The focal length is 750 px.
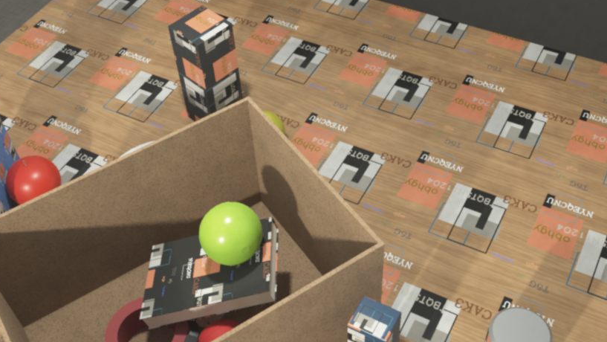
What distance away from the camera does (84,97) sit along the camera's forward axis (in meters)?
1.357

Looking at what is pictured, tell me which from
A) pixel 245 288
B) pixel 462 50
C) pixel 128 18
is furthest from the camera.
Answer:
pixel 128 18

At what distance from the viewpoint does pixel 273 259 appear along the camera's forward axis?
972mm

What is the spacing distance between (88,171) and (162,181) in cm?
27.4

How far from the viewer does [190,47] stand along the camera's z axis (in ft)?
3.776

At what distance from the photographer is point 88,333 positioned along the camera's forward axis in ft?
3.397

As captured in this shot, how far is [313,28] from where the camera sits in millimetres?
1458

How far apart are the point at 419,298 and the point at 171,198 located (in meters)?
0.373

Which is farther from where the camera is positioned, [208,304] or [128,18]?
[128,18]

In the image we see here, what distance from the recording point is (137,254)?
1.086m

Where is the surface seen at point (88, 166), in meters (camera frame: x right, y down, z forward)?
(-0.356, -0.007, 1.245)

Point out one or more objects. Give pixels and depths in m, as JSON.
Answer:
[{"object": "box", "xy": [206, 62], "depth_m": 1.164}, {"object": "book", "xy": [207, 281], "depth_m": 0.966}]

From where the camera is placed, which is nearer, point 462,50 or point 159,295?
point 159,295

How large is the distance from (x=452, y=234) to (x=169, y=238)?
16.51 inches

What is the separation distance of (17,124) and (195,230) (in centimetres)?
42.6

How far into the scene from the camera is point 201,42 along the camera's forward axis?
1.134m

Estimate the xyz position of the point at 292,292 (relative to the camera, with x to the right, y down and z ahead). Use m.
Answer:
(-0.016, 0.172, 1.064)

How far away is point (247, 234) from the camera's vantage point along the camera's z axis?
0.921m
